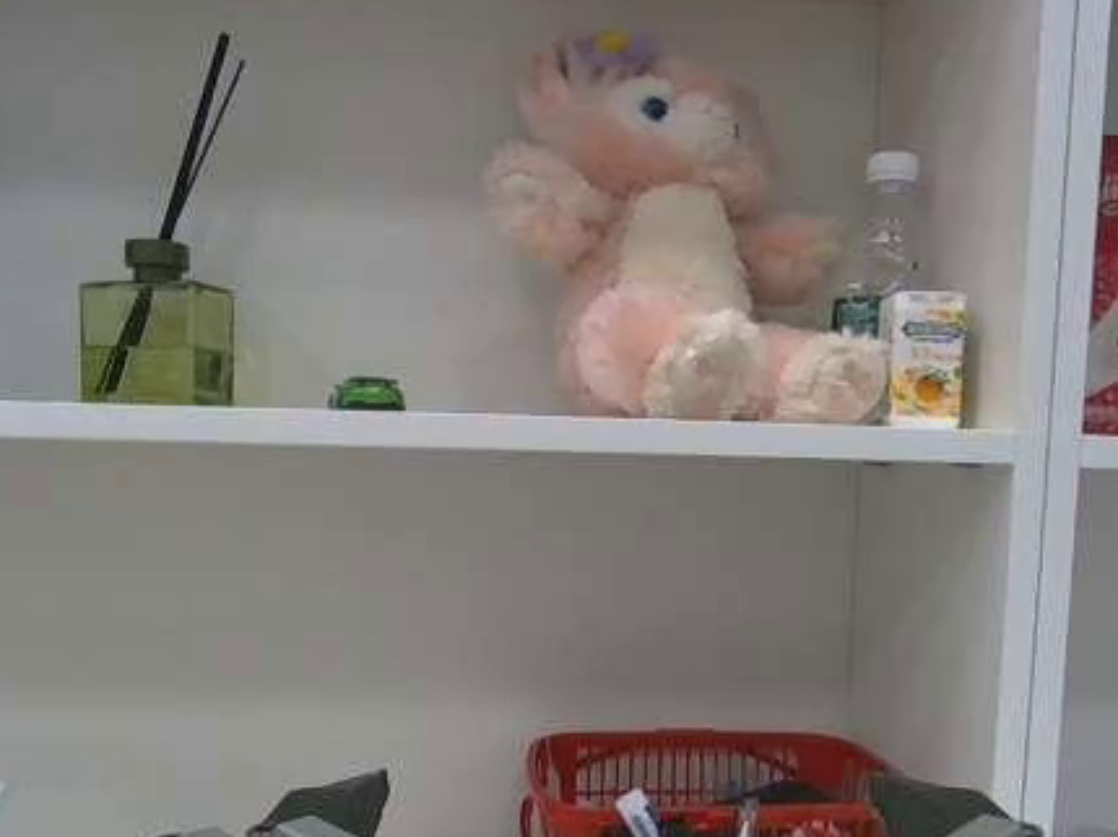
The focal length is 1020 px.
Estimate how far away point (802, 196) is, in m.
0.763
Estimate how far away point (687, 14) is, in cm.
74.3
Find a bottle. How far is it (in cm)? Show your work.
Location: (157, 331)
Opposite edges: (81, 322), (232, 322)
Apparent size = 232 - 81 = 151 px
Real size ~ 9.9 cm
Distance from the camera = focal length * real size / apparent size = 1020 * 9.9 / 151 = 66.9 cm
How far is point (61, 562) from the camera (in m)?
0.745
